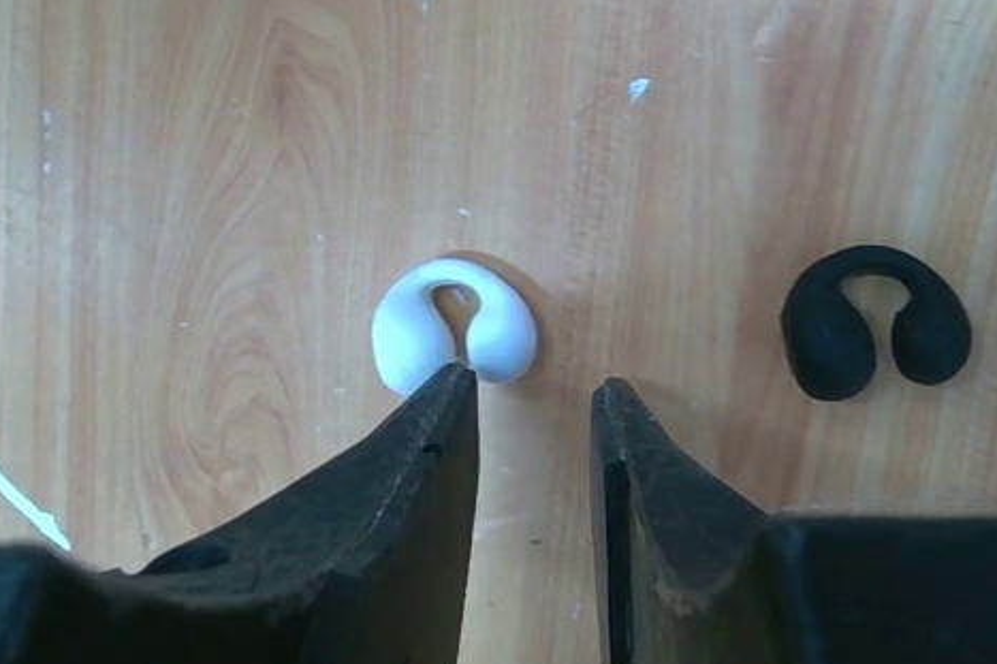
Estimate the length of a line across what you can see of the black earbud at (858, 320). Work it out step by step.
Actual span ≈ 2.6 cm
Endpoints: (784, 333), (961, 304)
Span in the image = sqrt((961 - 784)^2 + (333 - 304)^2) = 179 px
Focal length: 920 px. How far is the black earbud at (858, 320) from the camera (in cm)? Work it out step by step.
Depth = focal length * actual span / span in the image = 920 * 2.6 / 179 = 13.4 cm
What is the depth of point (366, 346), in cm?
16.9
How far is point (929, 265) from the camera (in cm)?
13.9
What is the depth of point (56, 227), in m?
0.185
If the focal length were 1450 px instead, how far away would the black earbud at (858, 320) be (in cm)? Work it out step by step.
Depth = focal length * actual span / span in the image = 1450 * 2.6 / 179 = 21.1 cm
